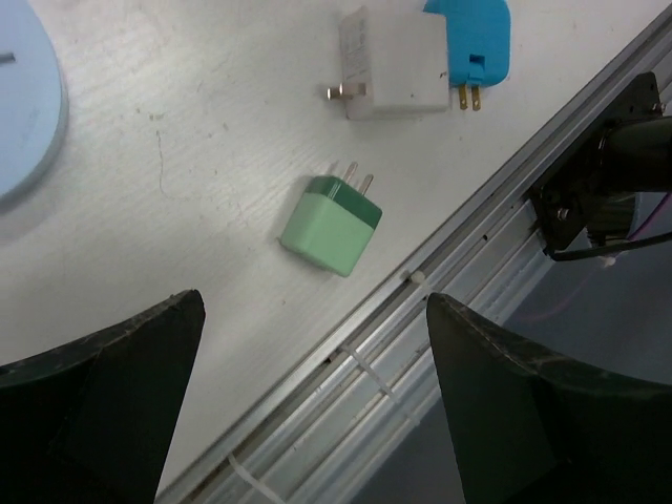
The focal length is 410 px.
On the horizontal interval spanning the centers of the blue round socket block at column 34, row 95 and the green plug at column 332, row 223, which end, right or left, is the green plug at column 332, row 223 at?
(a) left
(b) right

(b) right

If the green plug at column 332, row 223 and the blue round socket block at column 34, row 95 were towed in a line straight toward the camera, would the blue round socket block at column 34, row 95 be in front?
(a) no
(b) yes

(b) yes

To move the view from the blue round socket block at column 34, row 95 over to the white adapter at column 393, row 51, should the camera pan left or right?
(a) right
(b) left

(a) right

